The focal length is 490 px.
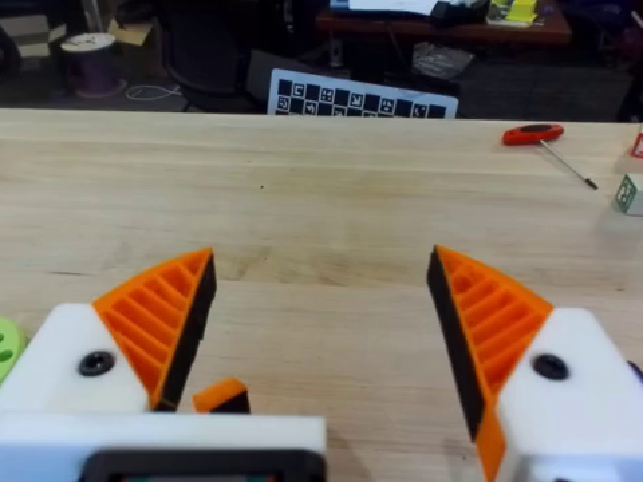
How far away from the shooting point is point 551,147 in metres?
0.585

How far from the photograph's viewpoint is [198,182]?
52.7cm

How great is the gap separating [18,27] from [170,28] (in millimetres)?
1938

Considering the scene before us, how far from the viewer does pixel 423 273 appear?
41.9 cm

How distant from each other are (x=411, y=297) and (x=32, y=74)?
3.403 meters

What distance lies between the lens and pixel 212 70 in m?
1.727

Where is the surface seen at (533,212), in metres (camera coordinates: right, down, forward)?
(0.210, -0.029, 0.489)

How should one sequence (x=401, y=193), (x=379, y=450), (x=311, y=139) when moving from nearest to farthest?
(x=379, y=450) → (x=401, y=193) → (x=311, y=139)

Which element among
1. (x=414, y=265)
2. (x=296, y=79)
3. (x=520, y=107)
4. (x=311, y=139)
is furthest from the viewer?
(x=520, y=107)

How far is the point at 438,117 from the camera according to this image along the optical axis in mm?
1481

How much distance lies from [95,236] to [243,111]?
136.7 centimetres

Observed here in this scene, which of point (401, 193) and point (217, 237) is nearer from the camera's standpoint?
point (217, 237)

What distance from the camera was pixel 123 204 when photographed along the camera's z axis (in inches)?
19.48

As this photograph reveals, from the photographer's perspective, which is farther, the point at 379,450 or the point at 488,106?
the point at 488,106

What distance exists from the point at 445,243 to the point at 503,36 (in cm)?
108.1

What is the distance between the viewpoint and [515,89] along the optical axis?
2.845m

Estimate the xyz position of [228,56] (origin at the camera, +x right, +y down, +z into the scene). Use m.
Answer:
(-0.320, -0.633, 1.665)

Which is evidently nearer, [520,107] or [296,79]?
[296,79]

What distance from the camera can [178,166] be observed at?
21.71 inches

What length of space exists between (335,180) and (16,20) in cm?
338.5

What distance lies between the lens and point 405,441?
0.998 feet

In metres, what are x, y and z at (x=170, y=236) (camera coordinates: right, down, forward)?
(-0.141, -0.004, 0.455)

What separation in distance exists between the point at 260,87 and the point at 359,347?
1551 millimetres
